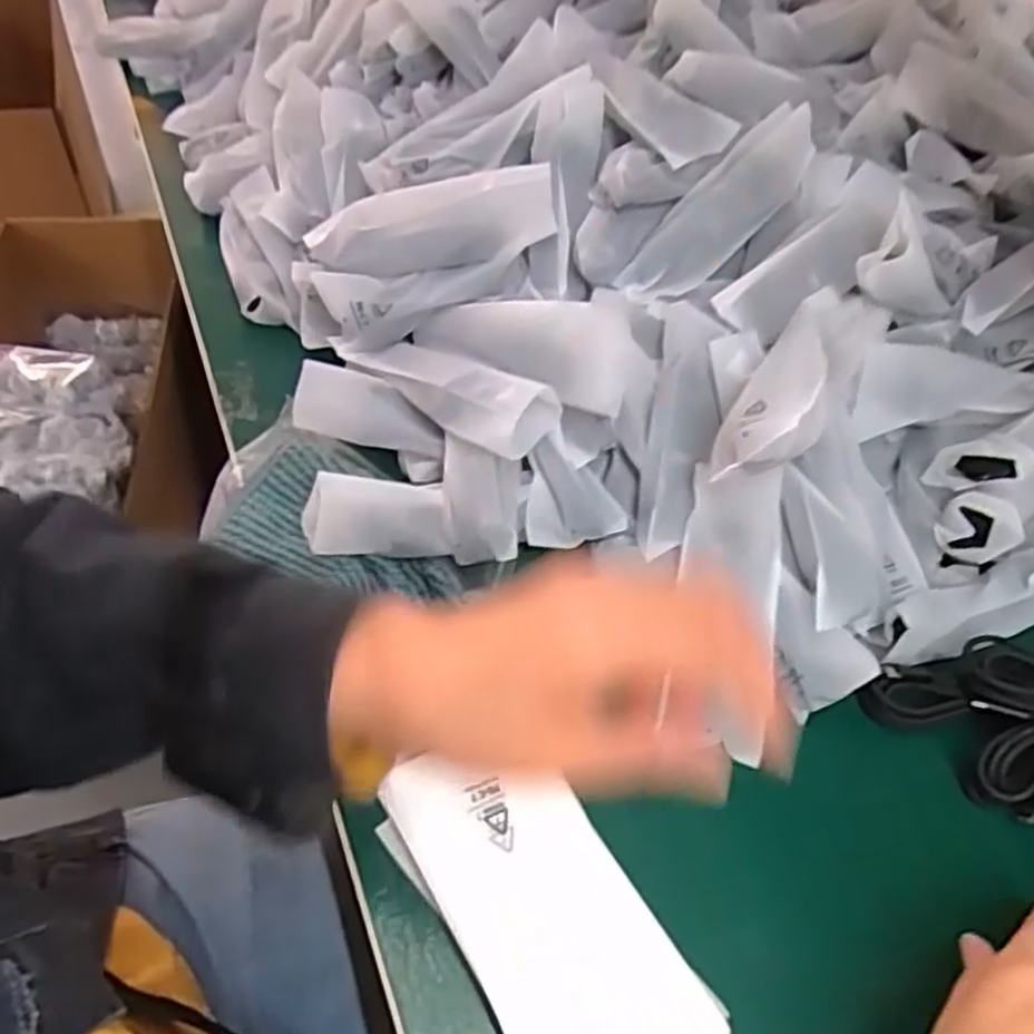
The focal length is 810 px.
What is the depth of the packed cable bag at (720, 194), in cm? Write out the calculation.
Edge pixels: (627, 294), (810, 112)
True span: about 16.1 cm
Span in the image = sqrt((810 - 627)^2 + (294 - 112)^2) = 258 px
Depth = focal length * true span / span in the image = 810 * 16.1 / 258 = 50.5 cm
